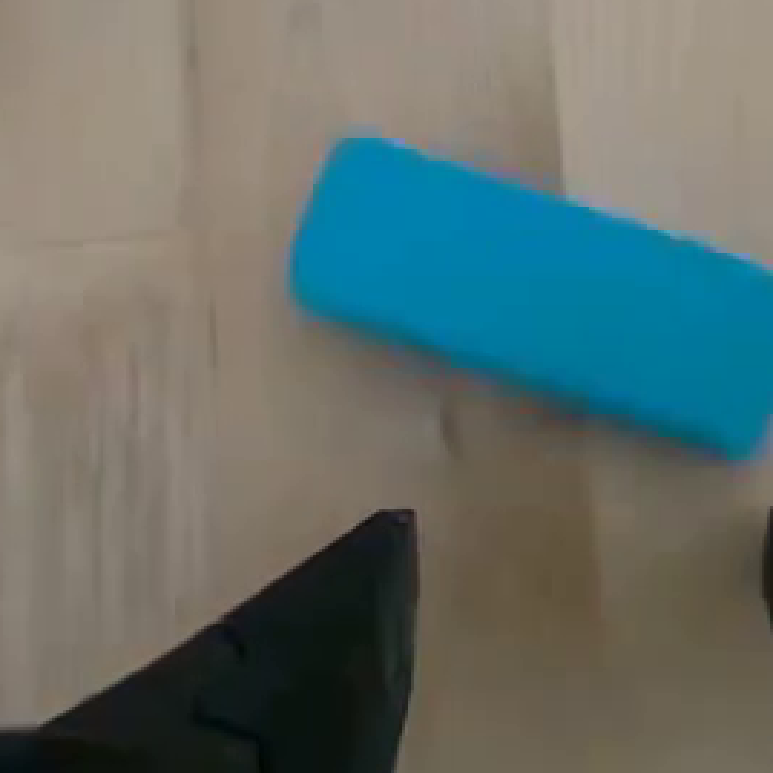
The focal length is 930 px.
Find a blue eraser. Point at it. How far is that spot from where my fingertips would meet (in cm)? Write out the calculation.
Where the fingertips would meet: at (592, 540), depth ≈ 10.9 cm
Blue eraser: at (564, 297), depth ≈ 10.5 cm
Forward = object depth − fingertip depth = 10.5 − 10.9 = -0.4 cm
Right of the fingertips ≈ -0.4 cm
Down from the fingertips ≈ -2.8 cm
Straight-line distance = √(forward² + right² + down²) = √((-0.4)² + (-0.4)² + (-2.8)²) = 2.9 cm
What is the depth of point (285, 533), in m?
0.115
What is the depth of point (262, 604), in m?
0.077
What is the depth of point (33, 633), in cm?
11.6
